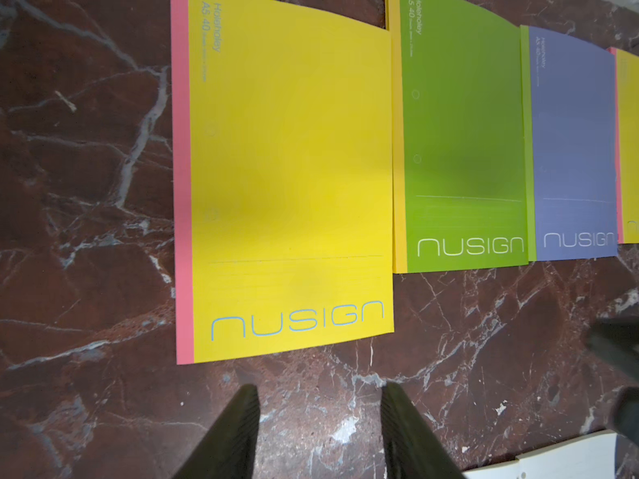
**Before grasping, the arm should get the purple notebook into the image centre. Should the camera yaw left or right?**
right

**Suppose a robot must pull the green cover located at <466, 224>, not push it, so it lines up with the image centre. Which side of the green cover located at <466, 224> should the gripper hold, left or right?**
left

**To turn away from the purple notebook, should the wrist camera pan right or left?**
left

